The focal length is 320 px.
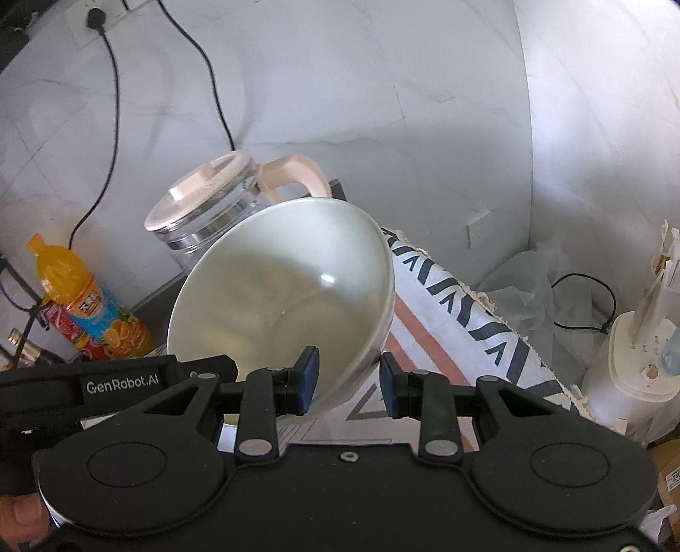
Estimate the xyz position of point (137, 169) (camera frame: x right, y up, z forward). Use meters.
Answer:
(-0.333, 0.175, 0.395)

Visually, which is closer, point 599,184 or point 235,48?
point 235,48

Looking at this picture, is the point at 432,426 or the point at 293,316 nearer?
the point at 432,426

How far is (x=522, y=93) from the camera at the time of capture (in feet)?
2.020

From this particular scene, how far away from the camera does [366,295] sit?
195mm

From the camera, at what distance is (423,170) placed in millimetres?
637

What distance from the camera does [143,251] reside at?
47.4 cm

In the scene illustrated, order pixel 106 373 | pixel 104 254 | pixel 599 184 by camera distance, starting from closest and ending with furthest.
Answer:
pixel 106 373 < pixel 104 254 < pixel 599 184

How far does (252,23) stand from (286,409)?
51.1 cm

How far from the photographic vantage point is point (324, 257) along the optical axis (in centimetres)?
21.3

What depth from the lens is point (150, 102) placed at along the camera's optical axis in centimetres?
34.7

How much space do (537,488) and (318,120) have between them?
0.551 metres

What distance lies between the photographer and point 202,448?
0.052 m

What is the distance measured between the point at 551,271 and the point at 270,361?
90.9 cm

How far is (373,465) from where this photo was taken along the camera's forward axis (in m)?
0.053

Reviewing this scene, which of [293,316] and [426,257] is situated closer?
[293,316]

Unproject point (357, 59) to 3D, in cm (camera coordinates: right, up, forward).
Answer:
(1.4, 37.8, 44.4)

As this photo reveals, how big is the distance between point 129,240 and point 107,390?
47.3cm

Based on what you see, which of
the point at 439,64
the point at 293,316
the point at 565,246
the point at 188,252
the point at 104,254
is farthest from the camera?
the point at 565,246

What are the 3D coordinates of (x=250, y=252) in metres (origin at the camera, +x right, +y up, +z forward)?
(-0.069, 0.020, 0.215)

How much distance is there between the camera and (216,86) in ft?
1.255

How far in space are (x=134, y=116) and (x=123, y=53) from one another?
0.107m

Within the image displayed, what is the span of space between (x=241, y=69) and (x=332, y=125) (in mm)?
186
